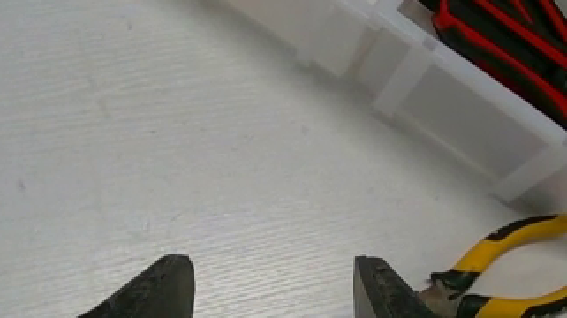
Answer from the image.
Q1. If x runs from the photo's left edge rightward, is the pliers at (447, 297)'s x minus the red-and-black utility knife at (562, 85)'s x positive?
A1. no

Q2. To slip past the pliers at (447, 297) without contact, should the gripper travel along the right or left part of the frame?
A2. left

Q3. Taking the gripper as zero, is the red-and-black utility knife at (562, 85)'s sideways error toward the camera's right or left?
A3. right

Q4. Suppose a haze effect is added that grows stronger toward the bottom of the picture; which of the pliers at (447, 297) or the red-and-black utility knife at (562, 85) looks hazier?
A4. the pliers

